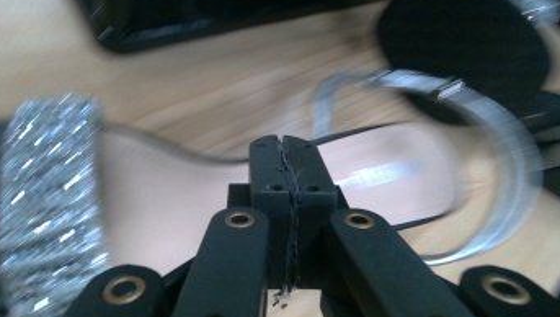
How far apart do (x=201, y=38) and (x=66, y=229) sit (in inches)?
5.16

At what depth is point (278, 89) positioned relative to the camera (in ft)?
0.710

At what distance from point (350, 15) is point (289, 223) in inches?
9.27

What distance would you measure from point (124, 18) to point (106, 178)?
86mm

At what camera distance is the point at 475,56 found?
0.228 meters

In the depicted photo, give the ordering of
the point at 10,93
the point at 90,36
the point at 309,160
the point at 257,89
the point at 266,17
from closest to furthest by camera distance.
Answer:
1. the point at 309,160
2. the point at 10,93
3. the point at 90,36
4. the point at 257,89
5. the point at 266,17

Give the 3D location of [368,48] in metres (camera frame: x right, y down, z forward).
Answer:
(0.065, -0.082, 0.272)

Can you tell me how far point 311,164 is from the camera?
0.327ft

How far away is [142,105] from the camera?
6.83 inches

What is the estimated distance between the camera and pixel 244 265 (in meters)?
0.063

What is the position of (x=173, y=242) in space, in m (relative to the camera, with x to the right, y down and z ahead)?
(-0.047, 0.037, 0.152)

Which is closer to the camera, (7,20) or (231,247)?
(231,247)

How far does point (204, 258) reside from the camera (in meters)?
0.064

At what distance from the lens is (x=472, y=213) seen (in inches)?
10.04

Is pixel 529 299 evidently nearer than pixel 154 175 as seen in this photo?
Yes

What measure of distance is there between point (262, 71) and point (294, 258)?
0.152 metres

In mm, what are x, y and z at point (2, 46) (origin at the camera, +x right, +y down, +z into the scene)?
(-127, -51, 154)

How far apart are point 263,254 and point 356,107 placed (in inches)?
7.47

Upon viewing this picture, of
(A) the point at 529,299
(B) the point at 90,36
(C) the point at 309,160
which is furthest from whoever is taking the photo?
(B) the point at 90,36

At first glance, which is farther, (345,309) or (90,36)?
(90,36)

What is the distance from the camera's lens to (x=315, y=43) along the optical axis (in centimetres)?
24.8

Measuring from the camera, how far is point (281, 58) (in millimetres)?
228

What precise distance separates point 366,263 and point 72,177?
0.115 metres
